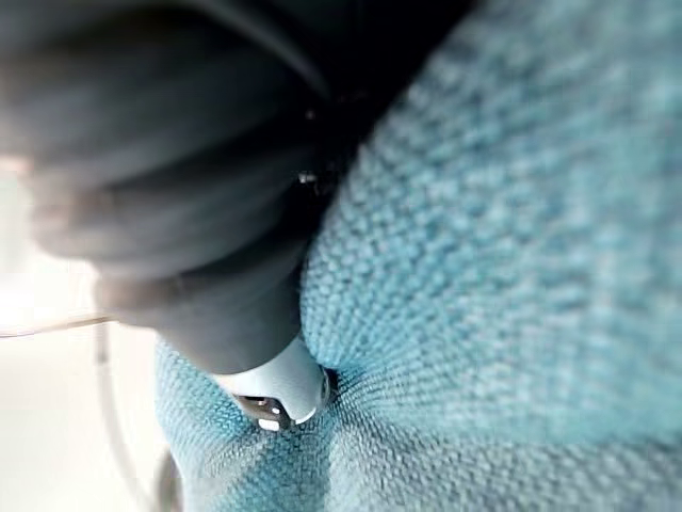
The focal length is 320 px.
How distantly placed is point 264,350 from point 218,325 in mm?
15

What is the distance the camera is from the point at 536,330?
0.050 metres

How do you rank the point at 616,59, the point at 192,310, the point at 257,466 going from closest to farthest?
1. the point at 616,59
2. the point at 192,310
3. the point at 257,466

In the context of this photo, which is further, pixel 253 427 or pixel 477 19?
pixel 253 427

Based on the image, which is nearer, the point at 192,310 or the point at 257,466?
the point at 192,310

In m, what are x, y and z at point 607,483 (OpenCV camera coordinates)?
(0.040, 0.031, 0.047)

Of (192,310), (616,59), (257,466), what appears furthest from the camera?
(257,466)

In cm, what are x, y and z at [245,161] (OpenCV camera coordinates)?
(-1.5, -1.8, 5.4)

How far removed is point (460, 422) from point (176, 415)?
0.084 m

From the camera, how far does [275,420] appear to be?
0.090 metres

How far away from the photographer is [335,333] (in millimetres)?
74

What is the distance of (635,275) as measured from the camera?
0.133 ft

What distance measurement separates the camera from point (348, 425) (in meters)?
0.087

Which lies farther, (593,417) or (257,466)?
(257,466)

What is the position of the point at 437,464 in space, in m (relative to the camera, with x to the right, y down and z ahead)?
(0.022, 0.041, 0.068)

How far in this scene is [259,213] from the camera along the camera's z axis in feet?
0.200

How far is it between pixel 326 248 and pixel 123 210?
0.118 feet

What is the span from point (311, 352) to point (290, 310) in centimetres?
1.4

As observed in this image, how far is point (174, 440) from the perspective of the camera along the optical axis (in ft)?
0.343

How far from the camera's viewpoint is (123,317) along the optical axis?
6.1cm

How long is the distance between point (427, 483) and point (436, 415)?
0.61 inches

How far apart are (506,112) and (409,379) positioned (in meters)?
0.052

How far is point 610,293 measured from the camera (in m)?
0.042
